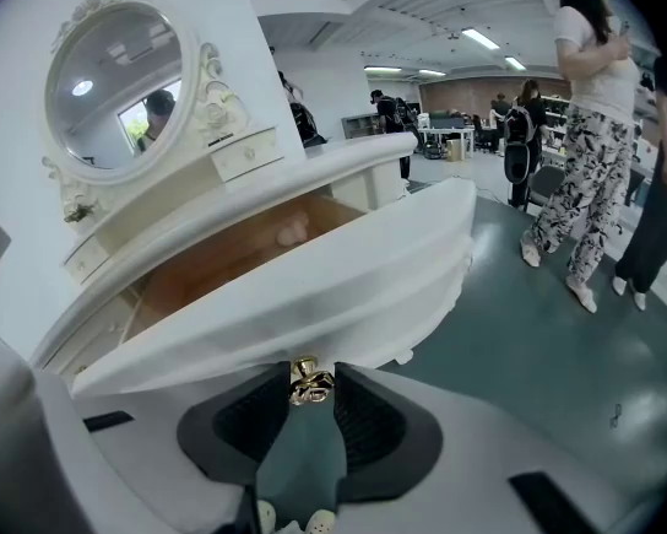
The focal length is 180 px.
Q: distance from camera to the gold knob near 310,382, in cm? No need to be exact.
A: 10 centimetres
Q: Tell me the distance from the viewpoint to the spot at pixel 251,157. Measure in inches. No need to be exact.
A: 15 inches
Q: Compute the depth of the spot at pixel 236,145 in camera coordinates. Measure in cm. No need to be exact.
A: 35 centimetres
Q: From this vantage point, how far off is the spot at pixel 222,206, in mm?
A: 161 millimetres
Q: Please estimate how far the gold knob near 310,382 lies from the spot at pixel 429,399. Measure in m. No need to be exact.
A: 0.07 metres
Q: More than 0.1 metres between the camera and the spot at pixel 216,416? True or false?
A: false
